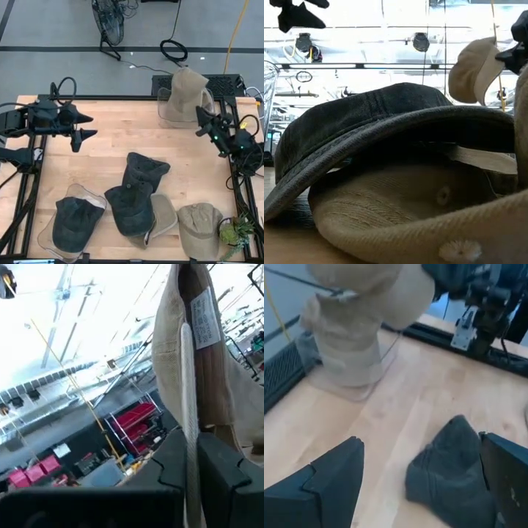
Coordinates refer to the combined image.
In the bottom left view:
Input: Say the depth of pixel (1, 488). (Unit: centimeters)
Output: That's 46.6 cm.
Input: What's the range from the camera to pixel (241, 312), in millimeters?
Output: Close to 4046 mm.
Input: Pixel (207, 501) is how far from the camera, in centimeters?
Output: It's roughly 7.7 cm from the lens.
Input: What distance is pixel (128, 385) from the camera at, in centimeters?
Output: Roughly 513.6 cm.
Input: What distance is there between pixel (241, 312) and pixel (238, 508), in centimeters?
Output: ~470.3 cm
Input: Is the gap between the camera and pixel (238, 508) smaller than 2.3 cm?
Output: no
